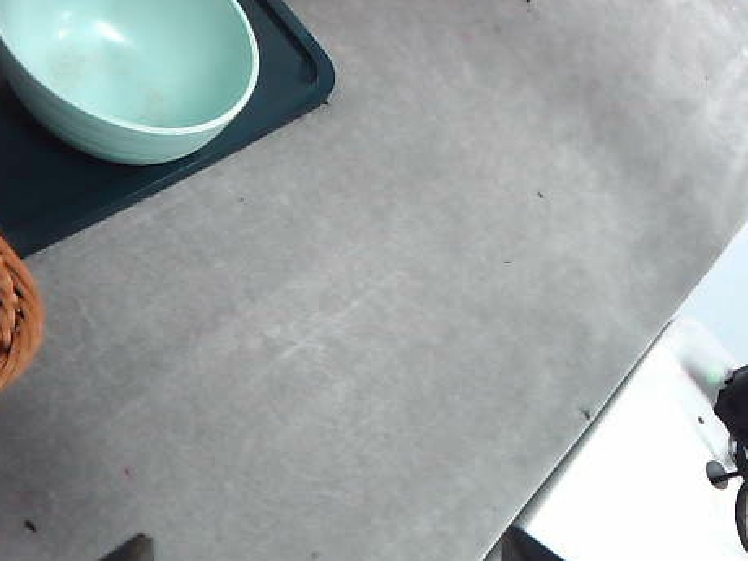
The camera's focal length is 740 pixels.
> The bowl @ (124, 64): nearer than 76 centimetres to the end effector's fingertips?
Yes.
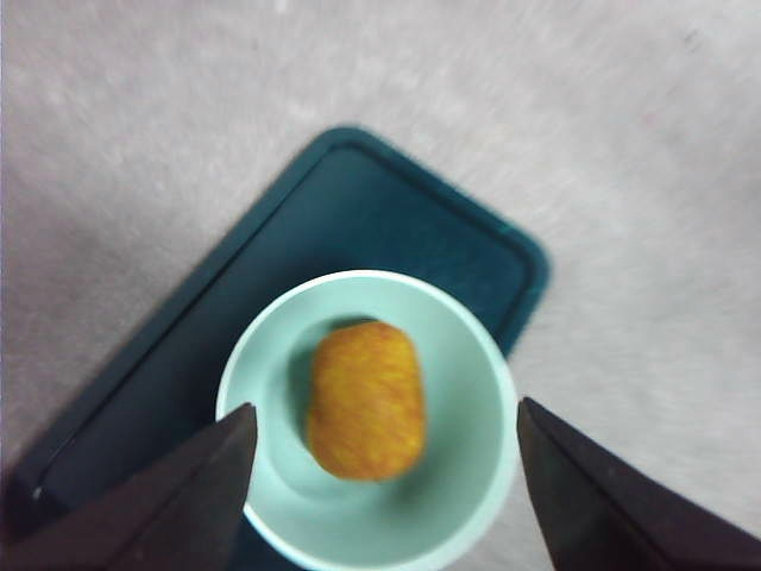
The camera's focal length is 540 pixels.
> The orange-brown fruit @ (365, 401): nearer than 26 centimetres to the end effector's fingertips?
Yes.
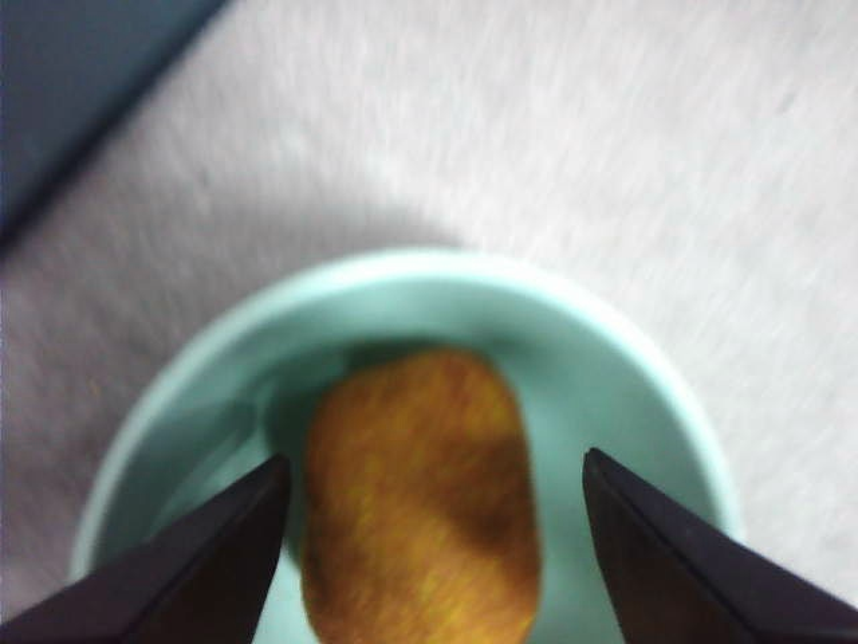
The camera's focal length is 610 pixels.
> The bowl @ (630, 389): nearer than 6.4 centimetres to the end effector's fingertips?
Yes.
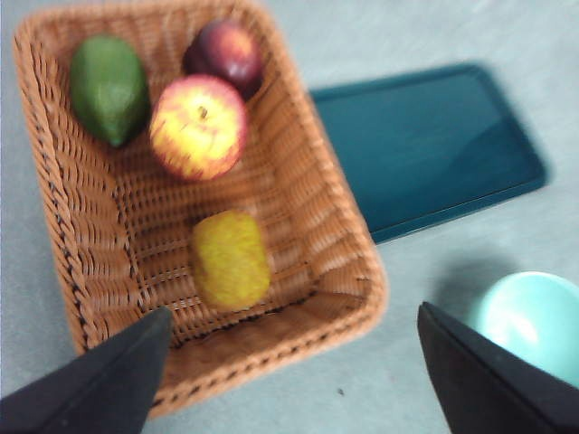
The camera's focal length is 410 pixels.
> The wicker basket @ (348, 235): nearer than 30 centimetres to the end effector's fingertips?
Yes.
